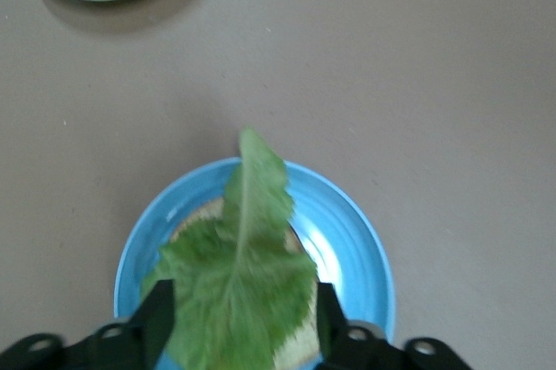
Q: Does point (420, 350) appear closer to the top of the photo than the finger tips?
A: No.
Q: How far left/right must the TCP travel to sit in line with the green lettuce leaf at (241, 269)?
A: The side offset from the fingertips to the green lettuce leaf at (241, 269) works out to 0.3 inches to the left.
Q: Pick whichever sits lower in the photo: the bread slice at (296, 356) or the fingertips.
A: The bread slice at (296, 356) is lower in the photo.
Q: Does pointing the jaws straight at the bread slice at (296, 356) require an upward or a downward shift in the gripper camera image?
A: The gripper, to aim squarely at the bread slice at (296, 356), must move in the image down.
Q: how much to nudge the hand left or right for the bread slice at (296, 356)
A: Taken left-right from the claw, the bread slice at (296, 356) is located 1.2 inches to the right.
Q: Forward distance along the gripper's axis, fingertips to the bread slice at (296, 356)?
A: In the pointing direction, the distance still to close between the jaws and the bread slice at (296, 356) is 3.0 inches.
